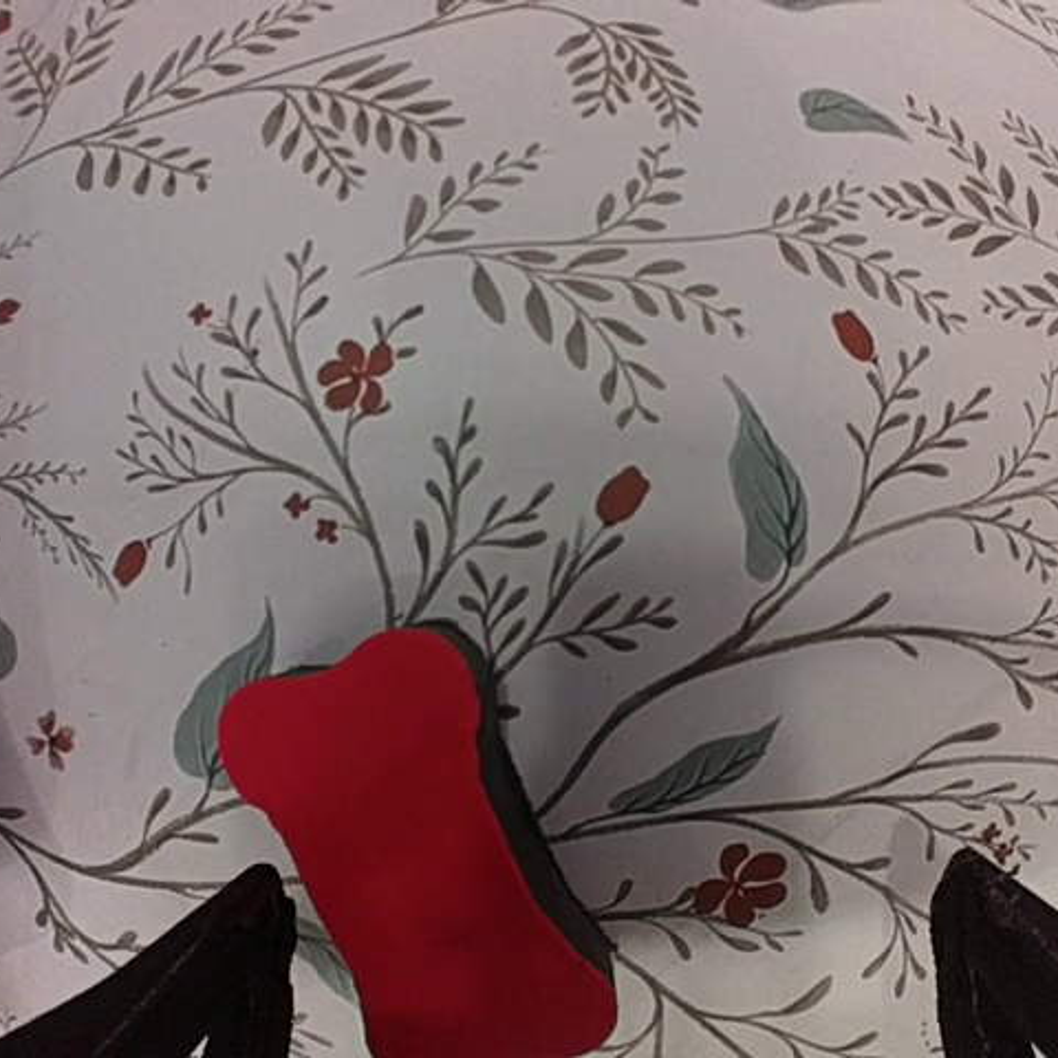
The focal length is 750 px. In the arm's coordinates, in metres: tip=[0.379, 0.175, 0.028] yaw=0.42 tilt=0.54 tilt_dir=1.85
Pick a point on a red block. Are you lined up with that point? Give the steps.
Red block: pixel (417, 847)
Spot straight below the gripper: (602, 861)
Error right in the image ≈ -0.025 m
Error up in the image ≈ 0.009 m
Image right, in the arm's axes = (cos(yaw), sin(yaw)) = (cos(0.42), sin(0.42)) = (0.913, 0.408)
Image up, in the arm's axes = (-sin(yaw), cos(yaw)) = (-0.408, 0.913)
Move = error right × image right + error up × image up = -0.025 × (0.913, 0.408) + 0.009 × (-0.408, 0.913) = (-0.026, -0.002) m
New position = tip + move = (0.379, 0.175) + (-0.026, -0.002) = (0.353, 0.173) m
Distance to move = √((-0.026)² + (-0.002)²) = 0.026 m
Lined up (within 0.02 m)? 0.026 ≥ 0.02, so no
